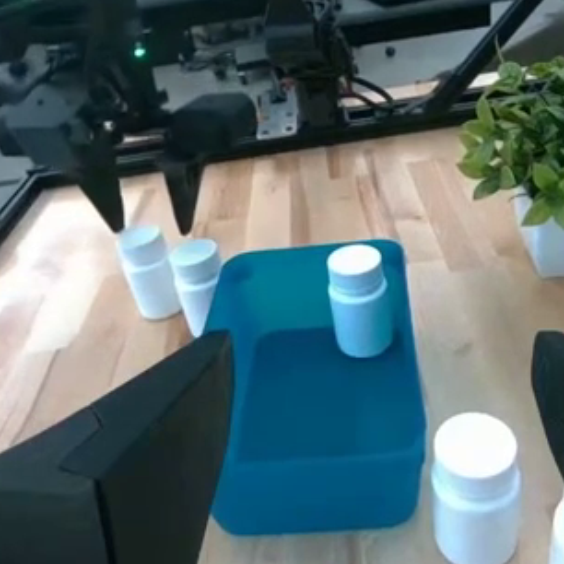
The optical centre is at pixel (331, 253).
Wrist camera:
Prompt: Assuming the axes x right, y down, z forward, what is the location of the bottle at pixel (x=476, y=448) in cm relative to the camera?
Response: (6.1, 8.1, 25.1)

